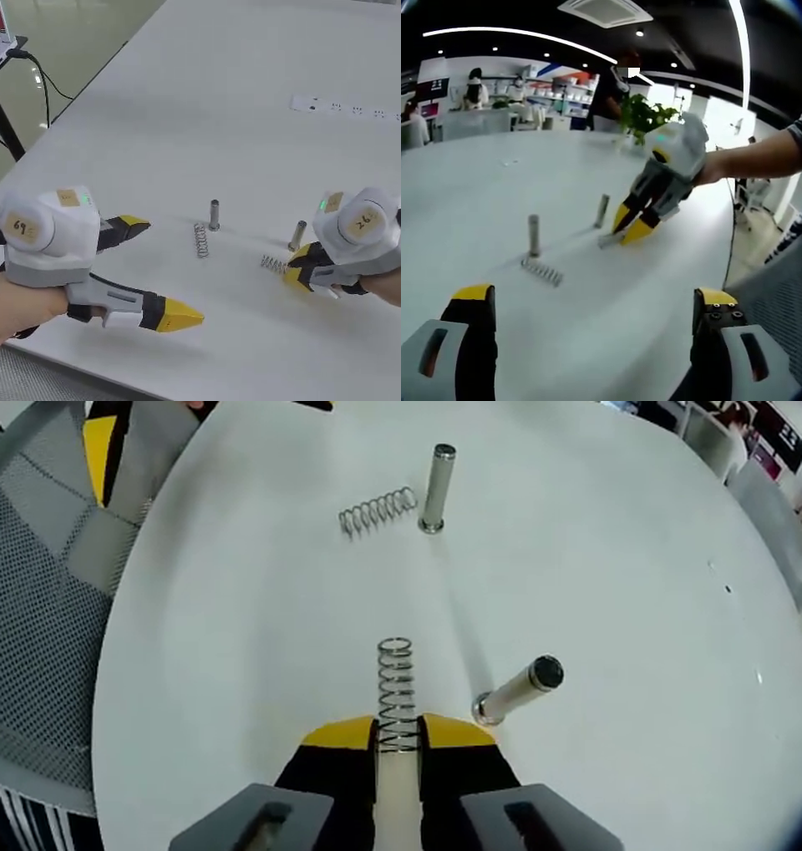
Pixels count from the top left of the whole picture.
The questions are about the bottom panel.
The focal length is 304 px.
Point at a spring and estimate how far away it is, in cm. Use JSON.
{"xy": [396, 675], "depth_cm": 13.5}
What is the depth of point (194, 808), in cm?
9.0
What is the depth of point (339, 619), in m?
0.151
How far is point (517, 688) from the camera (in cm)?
8.9
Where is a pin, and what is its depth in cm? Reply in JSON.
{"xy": [518, 691], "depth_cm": 8.9}
